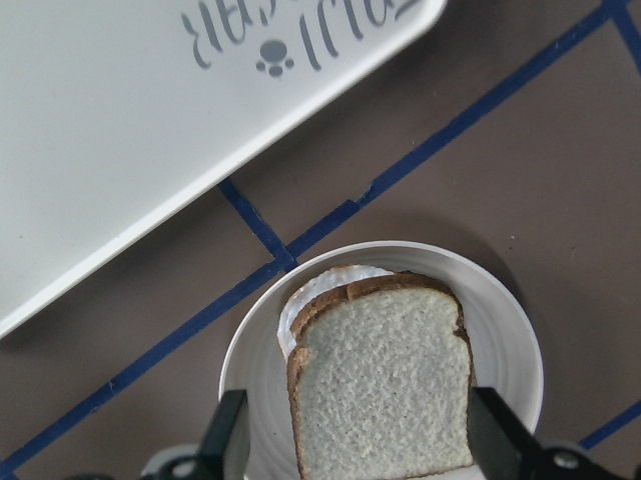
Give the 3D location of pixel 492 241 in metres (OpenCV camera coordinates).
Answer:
(0.105, 0.003, 0.293)

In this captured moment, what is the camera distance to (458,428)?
268mm

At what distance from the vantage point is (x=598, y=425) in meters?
0.324

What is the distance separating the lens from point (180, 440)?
30.6 cm

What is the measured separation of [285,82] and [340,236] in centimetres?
9.6

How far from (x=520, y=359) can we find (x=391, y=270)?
3.96 inches

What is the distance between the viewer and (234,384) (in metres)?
0.281

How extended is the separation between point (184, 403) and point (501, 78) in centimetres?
28.3

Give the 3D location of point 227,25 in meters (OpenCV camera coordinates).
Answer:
(-0.055, -0.118, 0.258)

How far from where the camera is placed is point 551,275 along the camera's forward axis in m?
0.300

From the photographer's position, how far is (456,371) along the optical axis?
0.258 m

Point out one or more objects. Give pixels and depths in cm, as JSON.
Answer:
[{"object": "bread", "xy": [387, 386], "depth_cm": 25.7}]

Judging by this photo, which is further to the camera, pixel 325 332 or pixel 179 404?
pixel 179 404

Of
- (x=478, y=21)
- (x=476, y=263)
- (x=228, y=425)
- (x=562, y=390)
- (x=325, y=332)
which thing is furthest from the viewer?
(x=562, y=390)

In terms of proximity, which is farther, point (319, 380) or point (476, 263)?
point (476, 263)

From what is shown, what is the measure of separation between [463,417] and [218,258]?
0.564ft

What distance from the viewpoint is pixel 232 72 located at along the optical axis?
263 millimetres

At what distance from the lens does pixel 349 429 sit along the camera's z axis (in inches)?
10.32
